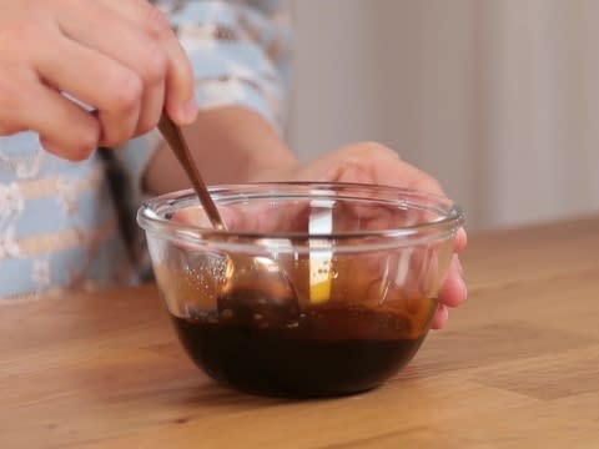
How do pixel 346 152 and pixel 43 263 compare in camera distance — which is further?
pixel 43 263

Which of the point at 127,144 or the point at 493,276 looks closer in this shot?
the point at 493,276

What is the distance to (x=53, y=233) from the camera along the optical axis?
132 centimetres

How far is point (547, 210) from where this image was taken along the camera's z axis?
2509 millimetres

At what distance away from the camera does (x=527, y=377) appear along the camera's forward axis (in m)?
0.81

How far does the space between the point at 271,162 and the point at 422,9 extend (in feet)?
4.92

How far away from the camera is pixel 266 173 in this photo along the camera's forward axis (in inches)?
46.1

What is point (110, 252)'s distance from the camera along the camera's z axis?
1401mm

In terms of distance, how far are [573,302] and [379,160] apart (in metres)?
0.17

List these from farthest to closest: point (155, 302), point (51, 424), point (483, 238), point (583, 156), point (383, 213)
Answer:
point (583, 156) → point (483, 238) → point (155, 302) → point (383, 213) → point (51, 424)

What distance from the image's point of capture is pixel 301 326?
722 millimetres

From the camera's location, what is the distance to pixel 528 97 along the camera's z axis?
2.49 meters

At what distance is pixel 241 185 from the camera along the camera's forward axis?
0.89 m

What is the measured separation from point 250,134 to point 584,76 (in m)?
1.24

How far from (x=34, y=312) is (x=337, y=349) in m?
0.35

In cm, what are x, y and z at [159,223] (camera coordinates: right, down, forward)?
(-8, 0, 77)

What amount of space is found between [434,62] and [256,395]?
6.47ft

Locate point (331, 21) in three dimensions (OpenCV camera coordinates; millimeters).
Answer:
(61, -386, 2712)

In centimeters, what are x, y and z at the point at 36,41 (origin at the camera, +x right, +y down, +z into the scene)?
(-14, -10, 76)

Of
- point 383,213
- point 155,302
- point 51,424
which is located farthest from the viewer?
point 155,302

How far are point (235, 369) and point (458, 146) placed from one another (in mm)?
1971

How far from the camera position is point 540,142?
2487 mm

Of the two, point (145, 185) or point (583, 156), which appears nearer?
point (145, 185)
